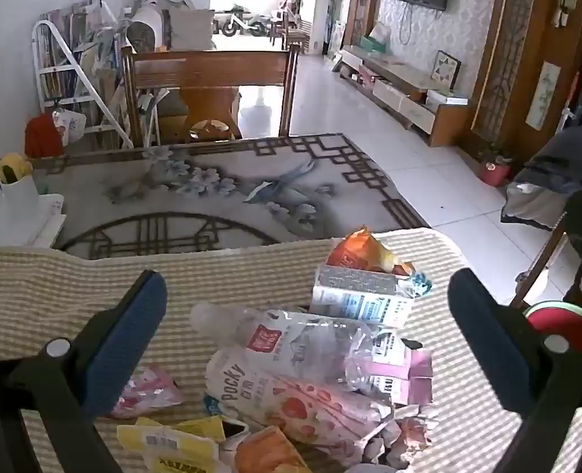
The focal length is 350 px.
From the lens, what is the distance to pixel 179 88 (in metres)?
0.715

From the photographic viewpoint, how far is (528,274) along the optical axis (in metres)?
0.751

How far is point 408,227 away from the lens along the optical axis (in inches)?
22.79

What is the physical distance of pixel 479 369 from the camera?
0.368m

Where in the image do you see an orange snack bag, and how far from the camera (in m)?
(359, 252), 0.433 m

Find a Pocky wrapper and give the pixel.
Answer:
(294, 407)

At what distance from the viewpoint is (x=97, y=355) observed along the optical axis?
0.238ft

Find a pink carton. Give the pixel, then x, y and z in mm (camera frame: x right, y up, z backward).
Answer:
(405, 376), at (107, -141, -308)

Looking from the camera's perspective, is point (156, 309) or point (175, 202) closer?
point (156, 309)

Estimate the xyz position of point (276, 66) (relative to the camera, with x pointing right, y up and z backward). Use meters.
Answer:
(-0.038, 0.391, -0.737)

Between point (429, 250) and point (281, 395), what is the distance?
0.356 metres

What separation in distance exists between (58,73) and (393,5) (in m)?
3.553

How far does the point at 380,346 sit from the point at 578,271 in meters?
0.683

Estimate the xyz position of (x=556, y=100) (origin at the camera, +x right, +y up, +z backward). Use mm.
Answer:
(1768, 819, -1671)

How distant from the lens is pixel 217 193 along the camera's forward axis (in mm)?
612

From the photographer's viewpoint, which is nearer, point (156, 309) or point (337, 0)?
point (156, 309)

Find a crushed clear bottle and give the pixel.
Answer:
[289, 340]

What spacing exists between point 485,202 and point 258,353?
86.67 inches

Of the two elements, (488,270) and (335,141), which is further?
(488,270)

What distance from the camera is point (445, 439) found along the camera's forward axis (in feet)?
0.998

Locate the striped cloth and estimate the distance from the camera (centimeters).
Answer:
(29, 289), 36.5 centimeters

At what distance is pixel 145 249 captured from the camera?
19.28 inches

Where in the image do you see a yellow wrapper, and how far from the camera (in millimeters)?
[176,447], 210 millimeters
